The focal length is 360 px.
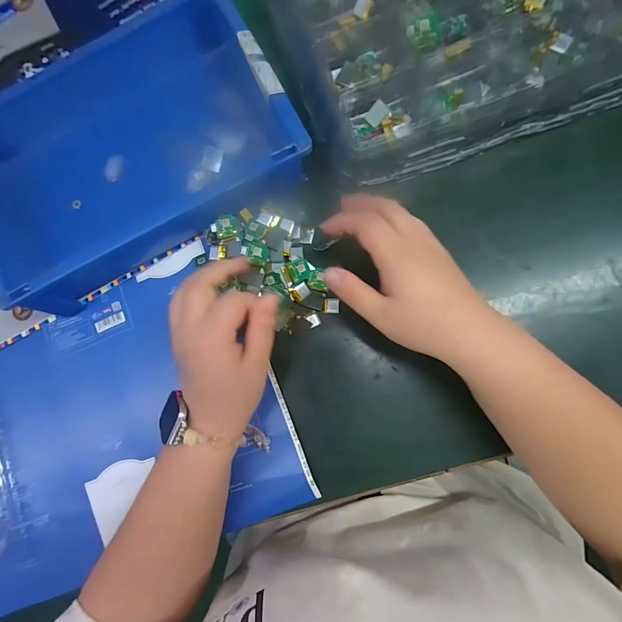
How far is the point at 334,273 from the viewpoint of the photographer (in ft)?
0.92

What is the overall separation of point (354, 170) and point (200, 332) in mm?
204

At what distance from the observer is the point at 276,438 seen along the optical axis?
327mm

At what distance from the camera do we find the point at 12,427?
0.33 metres

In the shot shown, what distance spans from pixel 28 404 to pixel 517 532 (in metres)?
0.46

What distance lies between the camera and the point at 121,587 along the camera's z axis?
0.24 meters

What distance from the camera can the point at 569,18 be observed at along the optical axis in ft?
1.10

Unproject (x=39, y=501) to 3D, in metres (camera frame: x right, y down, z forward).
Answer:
(-0.277, 0.195, 0.330)

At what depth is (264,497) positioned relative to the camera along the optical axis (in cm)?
32.1

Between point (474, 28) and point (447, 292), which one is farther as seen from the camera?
point (474, 28)

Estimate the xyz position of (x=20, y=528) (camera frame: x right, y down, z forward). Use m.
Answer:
(-0.287, 0.214, 0.315)

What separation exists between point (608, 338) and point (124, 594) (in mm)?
458

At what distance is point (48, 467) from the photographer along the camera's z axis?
336 millimetres

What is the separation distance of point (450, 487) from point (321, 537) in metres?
0.15

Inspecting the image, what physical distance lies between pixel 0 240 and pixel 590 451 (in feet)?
1.66

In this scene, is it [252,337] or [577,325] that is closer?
[252,337]

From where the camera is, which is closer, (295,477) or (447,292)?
(447,292)

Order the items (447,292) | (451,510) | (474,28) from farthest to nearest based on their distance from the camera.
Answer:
(474,28) → (451,510) → (447,292)

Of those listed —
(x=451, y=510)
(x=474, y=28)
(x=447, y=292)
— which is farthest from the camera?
(x=474, y=28)

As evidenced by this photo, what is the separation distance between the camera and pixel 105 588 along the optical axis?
0.25 metres

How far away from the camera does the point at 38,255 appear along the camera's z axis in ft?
1.06

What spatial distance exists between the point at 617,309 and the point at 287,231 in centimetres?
30.9

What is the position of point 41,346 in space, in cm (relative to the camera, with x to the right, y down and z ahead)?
(-28.1, 3.8, 34.8)
